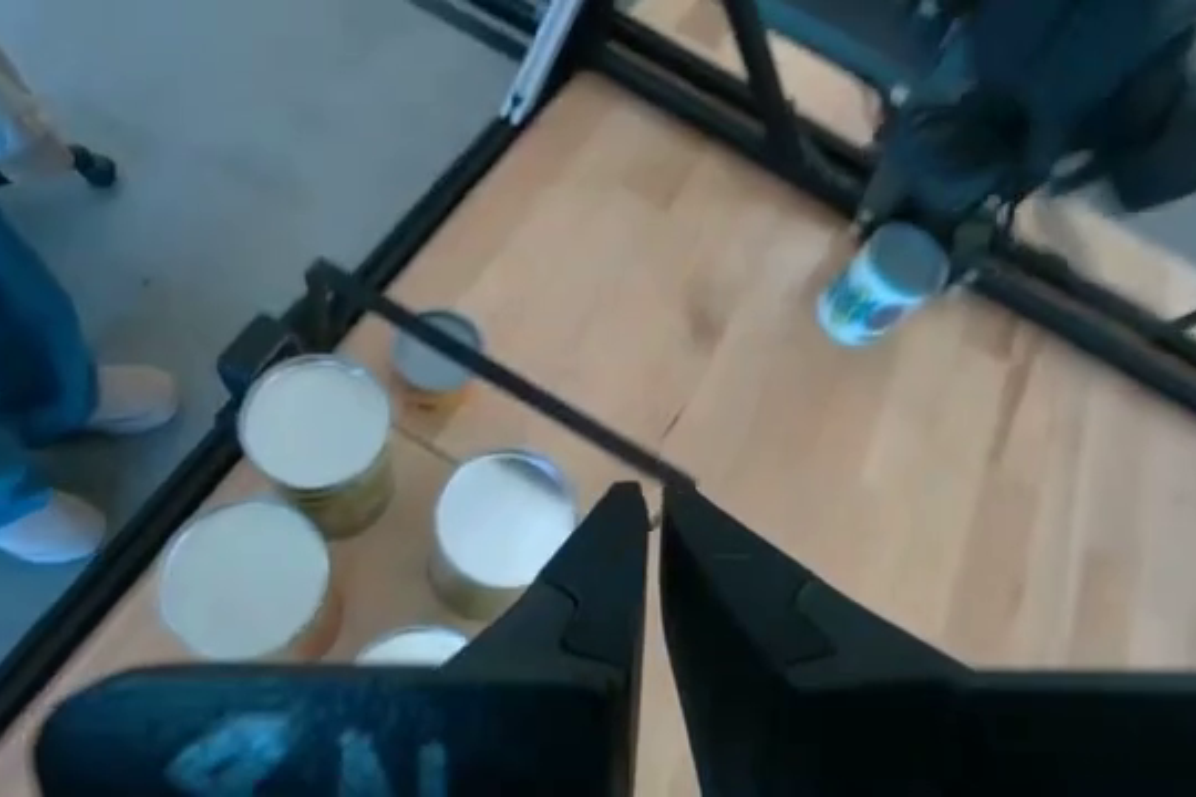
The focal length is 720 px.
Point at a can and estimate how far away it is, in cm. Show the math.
Pixel: (313, 421)
Edges: (278, 488), (380, 386)
Span in pixels = √((380 - 278)² + (488 - 386)²) = 144 px
Physical span ≈ 6.5 cm
Depth = focal length × physical span / span in pixels = 720 × 6.5 / 144 = 32.5 cm
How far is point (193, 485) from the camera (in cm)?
43.9
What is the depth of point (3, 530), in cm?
100.4
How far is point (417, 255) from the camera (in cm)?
55.4
